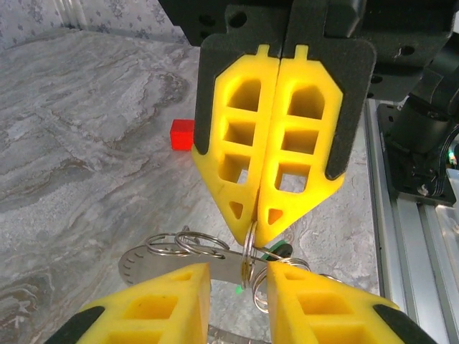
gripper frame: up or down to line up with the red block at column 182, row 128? down
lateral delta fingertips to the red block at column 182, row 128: left: 2.7 in
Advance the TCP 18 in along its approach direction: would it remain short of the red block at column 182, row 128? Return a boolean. false
